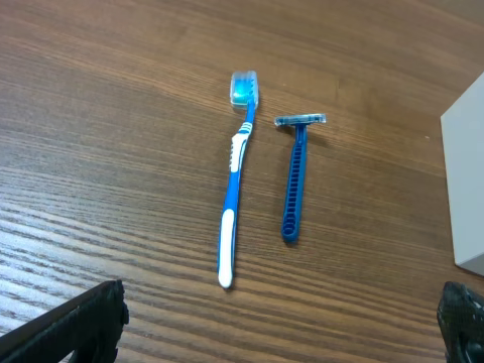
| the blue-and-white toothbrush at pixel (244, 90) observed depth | 28.1 cm |
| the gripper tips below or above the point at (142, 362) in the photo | above |
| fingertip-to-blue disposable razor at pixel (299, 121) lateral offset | right 1.3 cm |
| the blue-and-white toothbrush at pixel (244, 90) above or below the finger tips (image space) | above |
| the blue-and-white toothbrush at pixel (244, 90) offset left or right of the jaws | left 3.4 cm |
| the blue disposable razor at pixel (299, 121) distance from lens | 27.7 cm |
